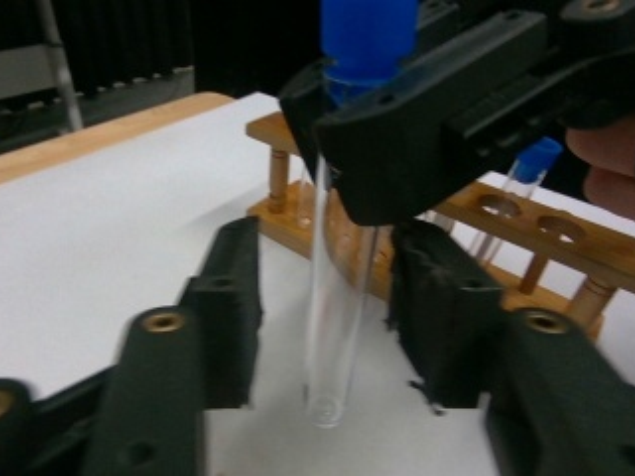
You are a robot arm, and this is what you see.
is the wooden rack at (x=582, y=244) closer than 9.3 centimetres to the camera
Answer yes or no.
no
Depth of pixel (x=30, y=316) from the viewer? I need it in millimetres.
248
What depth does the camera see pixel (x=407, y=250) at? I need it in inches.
3.5
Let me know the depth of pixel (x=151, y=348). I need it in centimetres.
6.4
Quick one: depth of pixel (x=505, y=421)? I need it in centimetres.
7.1
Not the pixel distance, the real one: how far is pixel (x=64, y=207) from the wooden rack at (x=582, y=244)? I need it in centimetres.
35.6
